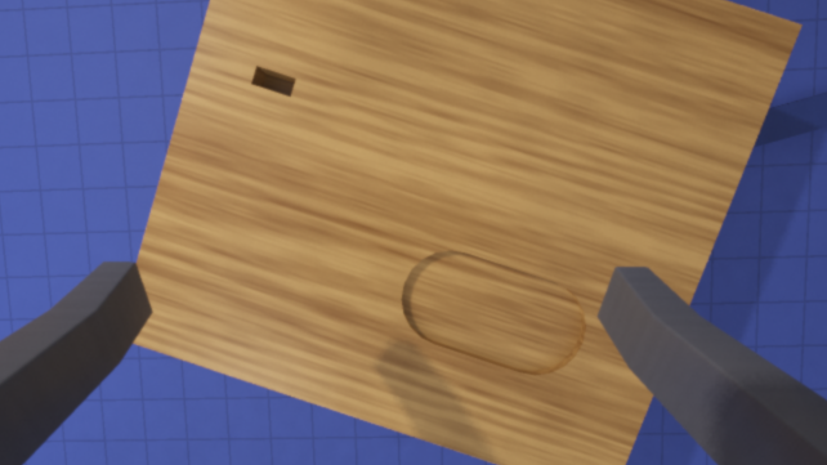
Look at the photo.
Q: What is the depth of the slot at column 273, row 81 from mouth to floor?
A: 1.3 centimetres
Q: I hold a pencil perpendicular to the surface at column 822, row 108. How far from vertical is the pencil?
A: 0 deg
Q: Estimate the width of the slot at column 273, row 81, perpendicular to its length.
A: 0.7 centimetres
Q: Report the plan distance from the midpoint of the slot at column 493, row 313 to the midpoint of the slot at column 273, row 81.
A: 11.9 centimetres
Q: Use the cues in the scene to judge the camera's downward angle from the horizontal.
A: 82 deg
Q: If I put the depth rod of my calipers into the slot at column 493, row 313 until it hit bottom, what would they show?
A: 0.4 centimetres
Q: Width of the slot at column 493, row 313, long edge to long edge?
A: 3.7 centimetres
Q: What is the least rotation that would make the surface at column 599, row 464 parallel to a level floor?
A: 0 deg
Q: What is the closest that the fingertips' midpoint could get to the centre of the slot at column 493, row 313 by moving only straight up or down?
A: 4.9 centimetres
